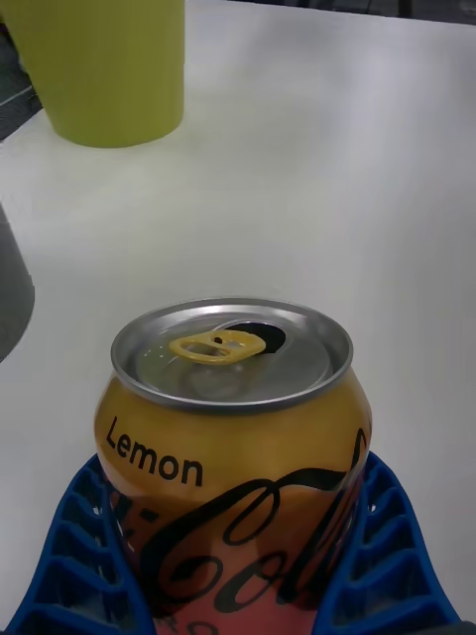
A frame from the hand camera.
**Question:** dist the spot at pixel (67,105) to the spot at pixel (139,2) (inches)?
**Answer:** 4.8 inches

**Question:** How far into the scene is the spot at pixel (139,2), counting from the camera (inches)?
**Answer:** 13.3 inches

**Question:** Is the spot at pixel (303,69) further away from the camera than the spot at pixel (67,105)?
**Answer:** yes

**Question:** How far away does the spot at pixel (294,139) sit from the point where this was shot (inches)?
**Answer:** 17.9 inches

